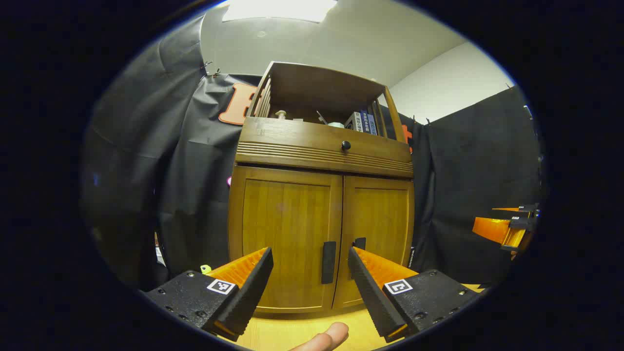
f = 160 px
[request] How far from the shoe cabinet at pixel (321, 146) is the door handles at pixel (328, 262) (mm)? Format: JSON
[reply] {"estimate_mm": 333}
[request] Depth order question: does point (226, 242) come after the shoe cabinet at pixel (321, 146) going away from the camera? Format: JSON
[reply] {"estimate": true}
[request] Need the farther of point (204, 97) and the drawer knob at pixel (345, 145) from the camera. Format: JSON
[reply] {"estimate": "point (204, 97)"}
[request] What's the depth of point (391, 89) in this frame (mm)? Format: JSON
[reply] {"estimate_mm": 1653}
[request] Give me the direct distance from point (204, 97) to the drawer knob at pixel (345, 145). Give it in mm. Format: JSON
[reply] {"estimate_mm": 862}
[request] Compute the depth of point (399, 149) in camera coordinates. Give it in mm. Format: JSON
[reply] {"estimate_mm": 432}
